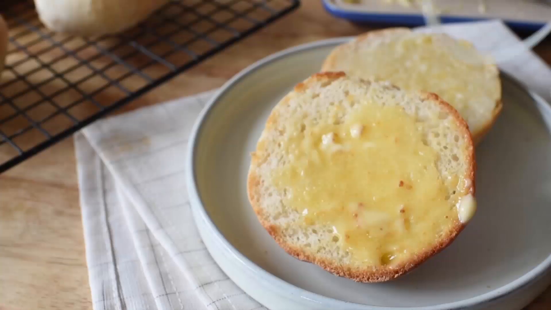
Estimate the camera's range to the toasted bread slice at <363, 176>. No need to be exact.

around 0.26 m

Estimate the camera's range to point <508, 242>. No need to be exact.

around 0.27 m

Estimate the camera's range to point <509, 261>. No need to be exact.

around 0.26 m

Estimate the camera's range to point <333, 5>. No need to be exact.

around 0.41 m

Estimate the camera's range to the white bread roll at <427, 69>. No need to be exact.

around 0.31 m

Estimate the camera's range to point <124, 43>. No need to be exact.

around 0.41 m

